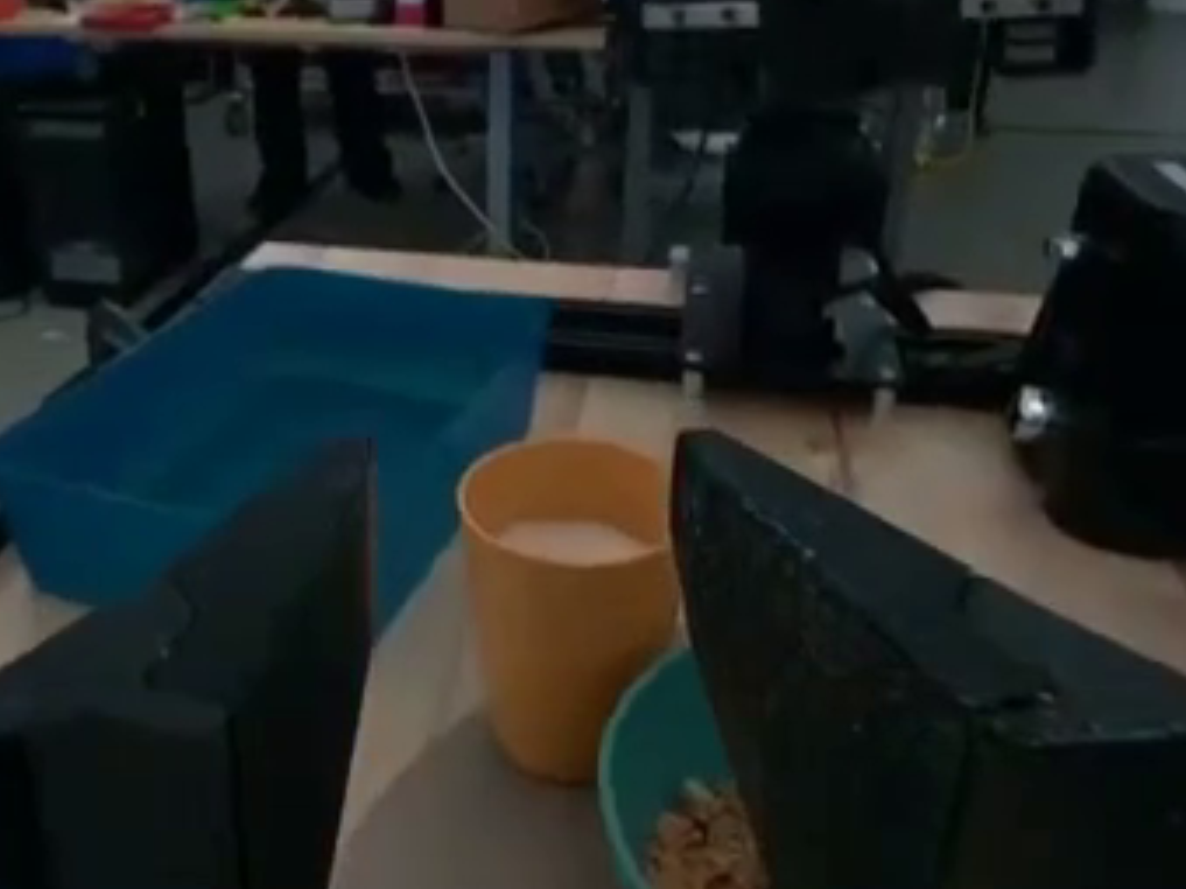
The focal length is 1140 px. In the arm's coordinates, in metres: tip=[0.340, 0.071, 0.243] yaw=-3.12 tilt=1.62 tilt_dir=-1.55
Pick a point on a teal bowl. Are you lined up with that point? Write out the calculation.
Teal bowl: at (662, 740)
Spot straight below the gripper: below the image
Error right in the image ~ 0.055 m
Error up in the image ~ 0.189 m
Image right, in the arm's axes = (cos(yaw), sin(yaw)) = (cos(-3.12), sin(-3.12)) = (-1.000, -0.022)
Image up, in the arm's axes = (-sin(yaw), cos(yaw)) = (0.022, -1.000)
Move = error right * image right + error up * image up = 0.055 * (-1.000, -0.022) + 0.189 * (0.022, -1.000) = (-0.051, -0.190) m
New position = tip + move = (0.340, 0.071) + (-0.051, -0.190) = (0.289, -0.119) m
Length of the move = sqrt((-0.051)**2 + (-0.190)**2) = 0.197 m
Lined up (within 0.02 m)? 0.197 >= 0.02, so no
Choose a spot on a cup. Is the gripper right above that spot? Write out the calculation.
Cup: at (561, 498)
Spot straight below the gripper: below the image
Error right in the image ~ 0.032 m
Error up in the image ~ 0.269 m
Image right, in the arm's axes = (cos(yaw), sin(yaw)) = (cos(-3.12), sin(-3.12)) = (-1.000, -0.022)
Image up, in the arm's axes = (-sin(yaw), cos(yaw)) = (0.022, -1.000)
Move = error right * image right + error up * image up = 0.032 * (-1.000, -0.022) + 0.269 * (0.022, -1.000) = (-0.026, -0.270) m
New position = tip + move = (0.340, 0.071) + (-0.026, -0.270) = (0.314, -0.199) m
Length of the move = sqrt((-0.026)**2 + (-0.270)**2) = 0.271 m
Lined up (within 0.02 m)? 0.271 >= 0.02, so no
